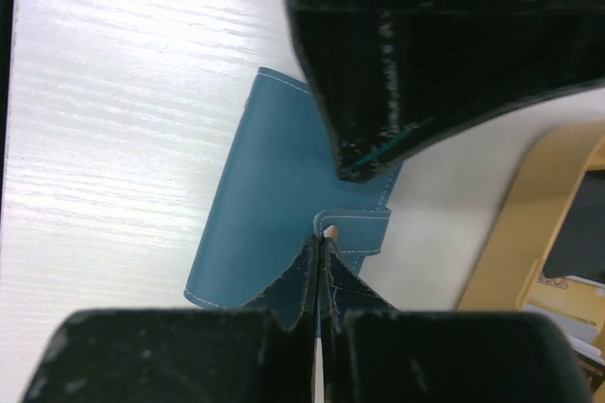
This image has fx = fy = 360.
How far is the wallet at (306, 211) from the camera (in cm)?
16.1
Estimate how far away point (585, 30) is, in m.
0.071
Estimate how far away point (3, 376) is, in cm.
15.8
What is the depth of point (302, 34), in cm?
8.6
